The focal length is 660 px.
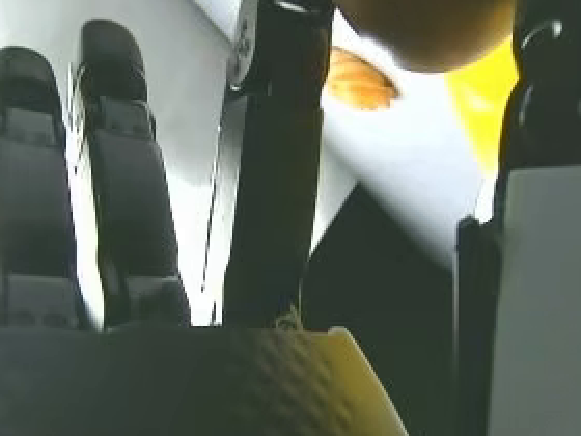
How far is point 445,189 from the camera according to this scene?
1.444 ft

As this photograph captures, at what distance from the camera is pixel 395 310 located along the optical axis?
0.763 m

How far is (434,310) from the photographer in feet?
2.572

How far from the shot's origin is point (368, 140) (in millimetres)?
452
